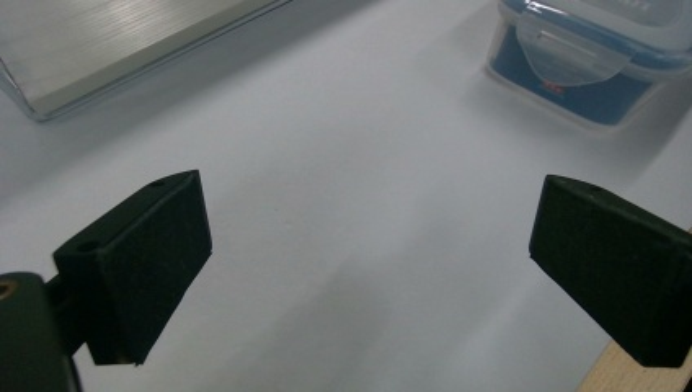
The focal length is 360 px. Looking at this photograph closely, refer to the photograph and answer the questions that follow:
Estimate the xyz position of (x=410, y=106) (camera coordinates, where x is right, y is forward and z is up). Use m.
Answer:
(0.037, 0.202, 0.051)

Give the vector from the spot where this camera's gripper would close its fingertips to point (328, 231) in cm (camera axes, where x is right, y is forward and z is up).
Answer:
(-1.8, 5.0, -1.4)

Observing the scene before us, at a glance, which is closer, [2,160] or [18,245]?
[18,245]

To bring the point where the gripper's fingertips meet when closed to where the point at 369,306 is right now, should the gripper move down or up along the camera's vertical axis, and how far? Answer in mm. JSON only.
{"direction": "down", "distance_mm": 42}

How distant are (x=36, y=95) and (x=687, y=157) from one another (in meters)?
0.345

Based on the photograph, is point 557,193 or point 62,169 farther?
point 62,169

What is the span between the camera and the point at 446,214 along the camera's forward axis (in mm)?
165

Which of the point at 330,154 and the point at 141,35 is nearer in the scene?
the point at 330,154

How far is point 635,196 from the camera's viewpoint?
6.67 inches

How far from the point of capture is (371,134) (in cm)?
19.2

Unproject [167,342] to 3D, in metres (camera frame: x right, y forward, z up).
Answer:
(-0.069, 0.136, -0.056)

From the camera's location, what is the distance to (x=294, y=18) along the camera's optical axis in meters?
0.249

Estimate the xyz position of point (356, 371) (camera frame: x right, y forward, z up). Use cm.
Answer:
(0.4, 13.0, -6.5)

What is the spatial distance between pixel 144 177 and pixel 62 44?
114 millimetres

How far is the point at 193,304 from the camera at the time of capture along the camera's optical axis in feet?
0.472

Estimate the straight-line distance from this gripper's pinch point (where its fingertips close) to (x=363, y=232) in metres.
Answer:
0.051

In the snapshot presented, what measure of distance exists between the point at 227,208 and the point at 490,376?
0.131m

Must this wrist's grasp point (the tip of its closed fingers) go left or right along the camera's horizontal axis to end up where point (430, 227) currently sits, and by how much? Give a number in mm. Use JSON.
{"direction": "right", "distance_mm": 28}

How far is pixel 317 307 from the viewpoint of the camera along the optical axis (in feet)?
0.469

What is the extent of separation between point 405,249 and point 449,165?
53mm

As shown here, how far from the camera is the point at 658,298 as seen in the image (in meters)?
0.063

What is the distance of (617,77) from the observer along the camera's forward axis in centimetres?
17.1

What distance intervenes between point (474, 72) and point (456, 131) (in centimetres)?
5.1

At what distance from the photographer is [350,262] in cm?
15.3

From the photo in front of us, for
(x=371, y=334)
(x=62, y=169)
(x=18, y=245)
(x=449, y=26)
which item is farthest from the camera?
(x=449, y=26)

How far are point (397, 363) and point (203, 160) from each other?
0.134 meters

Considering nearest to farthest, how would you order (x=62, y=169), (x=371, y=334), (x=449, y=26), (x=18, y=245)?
1. (x=371, y=334)
2. (x=18, y=245)
3. (x=62, y=169)
4. (x=449, y=26)
